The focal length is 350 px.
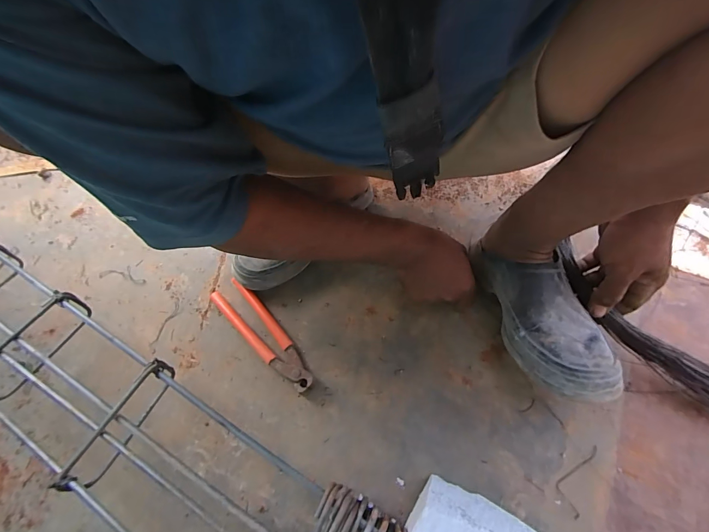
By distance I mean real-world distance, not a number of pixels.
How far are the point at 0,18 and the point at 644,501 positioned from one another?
25.76 inches

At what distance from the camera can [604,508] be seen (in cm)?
39.5

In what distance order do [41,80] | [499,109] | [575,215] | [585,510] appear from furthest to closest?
[585,510], [575,215], [499,109], [41,80]

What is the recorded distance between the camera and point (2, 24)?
166mm

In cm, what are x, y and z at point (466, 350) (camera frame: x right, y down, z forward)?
(15.7, 11.8, 49.3)

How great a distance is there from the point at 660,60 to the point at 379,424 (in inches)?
17.35

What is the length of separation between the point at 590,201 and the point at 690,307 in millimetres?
302

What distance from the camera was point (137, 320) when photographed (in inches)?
22.64

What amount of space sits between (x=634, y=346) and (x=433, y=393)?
0.827 ft

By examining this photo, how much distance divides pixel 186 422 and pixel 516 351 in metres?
0.442

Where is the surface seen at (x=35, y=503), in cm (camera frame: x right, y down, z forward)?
(-41.8, 31.2, 46.2)

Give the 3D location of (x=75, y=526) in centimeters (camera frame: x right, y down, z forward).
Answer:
(-35.2, 32.9, 44.4)

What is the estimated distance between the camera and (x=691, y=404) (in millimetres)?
428

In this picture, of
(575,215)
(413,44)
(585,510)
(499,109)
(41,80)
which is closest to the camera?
(413,44)

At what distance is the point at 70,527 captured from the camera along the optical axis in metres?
0.445

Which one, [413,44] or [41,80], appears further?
[41,80]

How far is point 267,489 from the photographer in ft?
1.446

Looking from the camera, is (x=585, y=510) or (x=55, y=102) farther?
(x=585, y=510)

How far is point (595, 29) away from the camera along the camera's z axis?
20.2cm

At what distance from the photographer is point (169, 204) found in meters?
0.276

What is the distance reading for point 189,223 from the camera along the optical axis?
0.299m

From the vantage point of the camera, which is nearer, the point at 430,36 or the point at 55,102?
the point at 430,36

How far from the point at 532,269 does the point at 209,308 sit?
0.476 m
